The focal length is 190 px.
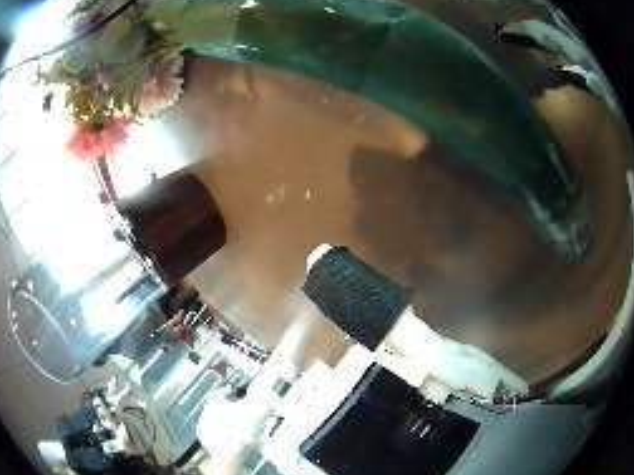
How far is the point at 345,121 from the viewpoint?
9.0 cm

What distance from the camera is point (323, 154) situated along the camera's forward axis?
0.349 ft

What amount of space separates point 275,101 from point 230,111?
42 millimetres

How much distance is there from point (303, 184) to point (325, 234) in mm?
40

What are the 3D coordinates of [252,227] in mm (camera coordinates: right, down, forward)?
(-61, -10, 176)

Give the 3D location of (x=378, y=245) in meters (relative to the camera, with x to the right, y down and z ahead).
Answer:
(0.041, 0.005, 0.124)

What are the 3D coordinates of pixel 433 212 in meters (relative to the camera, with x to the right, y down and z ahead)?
(0.064, -0.014, 0.096)

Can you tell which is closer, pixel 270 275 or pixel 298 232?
pixel 298 232

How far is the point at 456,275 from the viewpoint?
107mm

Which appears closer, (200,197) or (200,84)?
(200,84)

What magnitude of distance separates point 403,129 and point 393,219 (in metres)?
0.050

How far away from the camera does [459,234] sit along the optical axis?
9.4 cm

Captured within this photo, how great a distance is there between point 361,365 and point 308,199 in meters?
0.175

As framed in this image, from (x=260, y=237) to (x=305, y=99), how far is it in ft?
0.415

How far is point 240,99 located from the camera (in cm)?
10.6

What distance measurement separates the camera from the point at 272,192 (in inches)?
5.52

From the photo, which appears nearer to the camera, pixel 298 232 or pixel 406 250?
pixel 406 250

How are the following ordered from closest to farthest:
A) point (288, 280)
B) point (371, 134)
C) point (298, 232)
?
point (371, 134) < point (298, 232) < point (288, 280)

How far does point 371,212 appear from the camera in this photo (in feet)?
0.372

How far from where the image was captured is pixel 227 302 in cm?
36.0

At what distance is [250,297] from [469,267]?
0.917ft

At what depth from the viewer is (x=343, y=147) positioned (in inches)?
3.90

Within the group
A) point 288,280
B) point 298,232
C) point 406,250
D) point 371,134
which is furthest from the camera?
point 288,280
